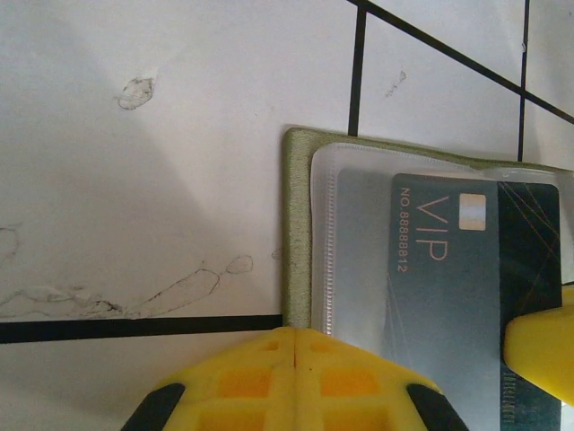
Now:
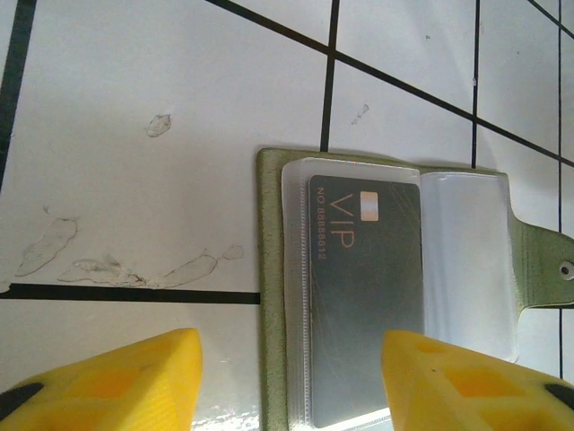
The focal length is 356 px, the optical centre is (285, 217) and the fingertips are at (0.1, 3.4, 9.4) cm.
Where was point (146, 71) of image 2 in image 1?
[115, 15]
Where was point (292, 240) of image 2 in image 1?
[320, 246]
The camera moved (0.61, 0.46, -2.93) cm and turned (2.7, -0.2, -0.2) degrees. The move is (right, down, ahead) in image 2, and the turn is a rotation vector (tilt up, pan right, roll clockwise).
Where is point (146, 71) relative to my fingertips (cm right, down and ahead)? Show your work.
In image 1: (115, 15)
Lens distortion: small
Corrected for the turn = (115, 15) rotated by (-2.7, 0.2, 0.2) degrees = (121, 36)
Shift in y = 36 - 71 = -35 px
Pixels from centre = 36 - 217 = -181 px
Depth = (focal length * move down - pixels from centre * move ahead) / shift = (356 * 0.46 - (-181) * (-2.93)) / (-35) = (163.76 - 530.33) / (-35) = -366.57 / (-35) = 10.5 cm
Right of the camera = (x - centre x) * depth / focal length = (146 - 285) * 10.5 / 356 = -4.1 cm
Down from the camera = (y - centre y) * depth / focal length = (71 - 217) * 10.5 / 356 = -4.3 cm
From the fingertips = (right, down, depth) - fingertips = (-4.1, -4.3, 10.5) - (0.1, 3.4, 9.4) = (-4.2, -7.7, 1.1) cm
Between the fingers? no
